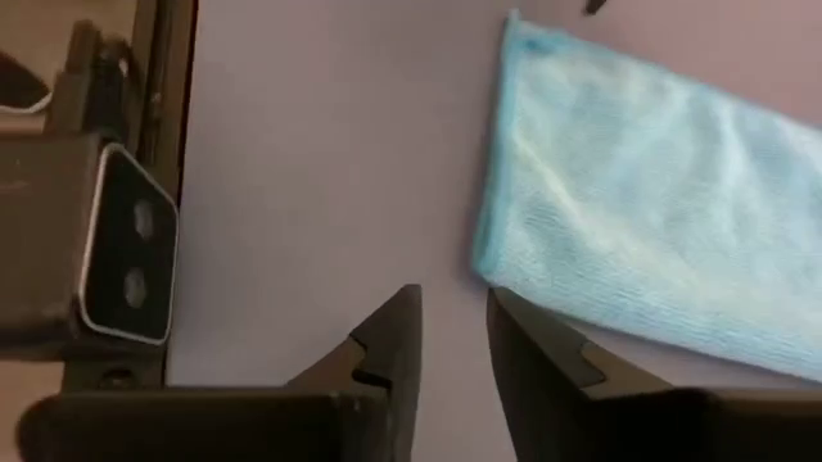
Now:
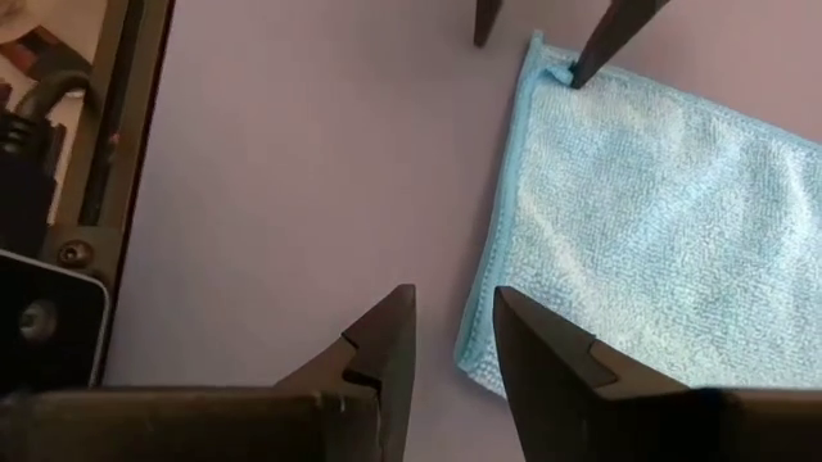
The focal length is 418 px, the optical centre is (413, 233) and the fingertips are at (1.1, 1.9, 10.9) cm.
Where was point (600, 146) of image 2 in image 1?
[575, 99]
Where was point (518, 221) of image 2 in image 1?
[514, 156]
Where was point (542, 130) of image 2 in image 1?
[526, 85]
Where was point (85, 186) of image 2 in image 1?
[139, 135]
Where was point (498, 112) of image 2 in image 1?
[486, 71]
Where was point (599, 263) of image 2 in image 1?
[582, 190]
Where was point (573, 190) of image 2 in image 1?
[556, 132]
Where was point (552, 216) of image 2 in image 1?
[542, 152]
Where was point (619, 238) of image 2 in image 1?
[597, 170]
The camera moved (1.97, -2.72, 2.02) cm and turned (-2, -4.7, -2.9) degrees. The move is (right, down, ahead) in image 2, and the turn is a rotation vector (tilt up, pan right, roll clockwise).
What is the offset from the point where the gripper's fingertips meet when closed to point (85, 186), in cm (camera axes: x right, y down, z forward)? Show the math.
In image 1: (139, 135)
Lens distortion: small
Without the rotation = (139, 135) rotated by (2, 4.7, 2.9) degrees = (189, 112)
Disparity in x = 189 - 85 = 104 px
Pixels from centre = 189 - 413 = -224 px
Depth = (focal length * move right - pixels from centre * move ahead) / disparity = (418 * 1.97 - (-224) * 2.02) / 104 = (823.46 - (-452.48)) / 104 = 1275.94 / 104 = 12.3 cm
Right of the camera = (x - centre x) * depth / focal length = (85 - 413) * 12.3 / 418 = -9.7 cm
Down from the camera = (y - centre y) * depth / focal length = (186 - 233) * 12.3 / 418 = -1.4 cm
From the fingertips = (right, down, depth) - fingertips = (-9.7, -1.4, 12.3) - (1.1, 1.9, 10.9) = (-10.8, -3.3, 1.4) cm
Between the fingers? no
